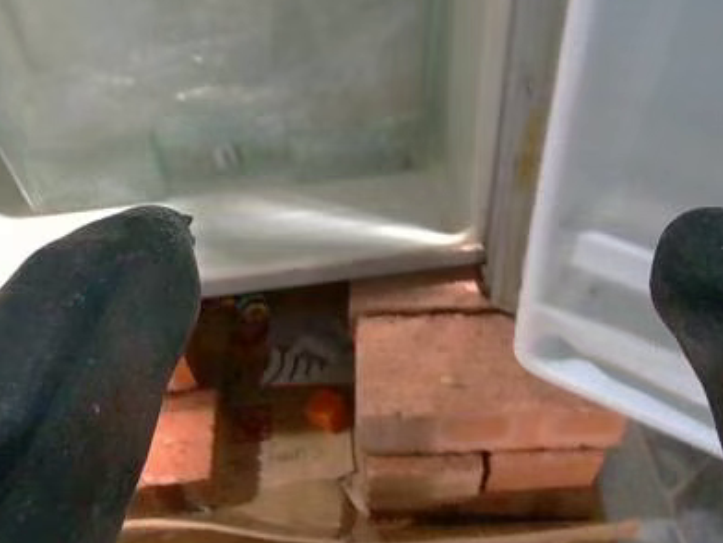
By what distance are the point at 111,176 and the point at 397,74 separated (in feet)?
0.822

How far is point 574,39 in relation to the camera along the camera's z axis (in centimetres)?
31.1

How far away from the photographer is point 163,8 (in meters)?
0.509

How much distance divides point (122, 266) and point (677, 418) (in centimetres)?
42.5

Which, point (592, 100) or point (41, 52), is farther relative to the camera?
point (41, 52)

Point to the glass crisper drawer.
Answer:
(189, 69)

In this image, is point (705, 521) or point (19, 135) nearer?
point (19, 135)

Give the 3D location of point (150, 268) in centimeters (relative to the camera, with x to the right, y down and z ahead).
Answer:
(-2.3, 0.0, 8.3)

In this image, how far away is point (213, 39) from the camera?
1.751 ft

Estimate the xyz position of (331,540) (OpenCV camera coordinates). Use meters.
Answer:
(-0.026, 0.231, 0.664)

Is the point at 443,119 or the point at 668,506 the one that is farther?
the point at 668,506

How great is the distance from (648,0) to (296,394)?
1.916ft

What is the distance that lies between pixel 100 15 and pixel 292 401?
1.424 ft

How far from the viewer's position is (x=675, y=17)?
29.8cm

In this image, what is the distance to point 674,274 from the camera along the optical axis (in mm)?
94

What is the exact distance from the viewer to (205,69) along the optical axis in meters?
0.553

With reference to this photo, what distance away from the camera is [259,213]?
0.625 metres

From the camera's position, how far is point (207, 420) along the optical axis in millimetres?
714
